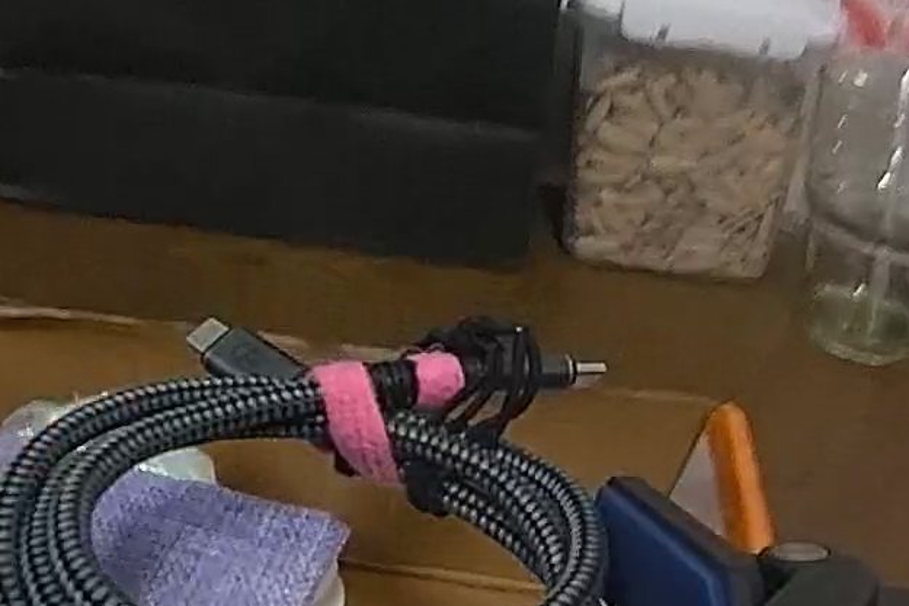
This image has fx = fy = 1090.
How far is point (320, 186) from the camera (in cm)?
48.5
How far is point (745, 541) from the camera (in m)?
0.208
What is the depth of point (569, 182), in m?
0.476
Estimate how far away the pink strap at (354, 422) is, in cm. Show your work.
True size ≈ 1.9 cm
Opposite edges: (337, 361), (371, 480)
Size in pixels = √((371 − 337)² + (480 − 361)²) = 124 px
Depth = focal length × true size / size in pixels = 1090 × 1.9 / 124 = 16.7 cm
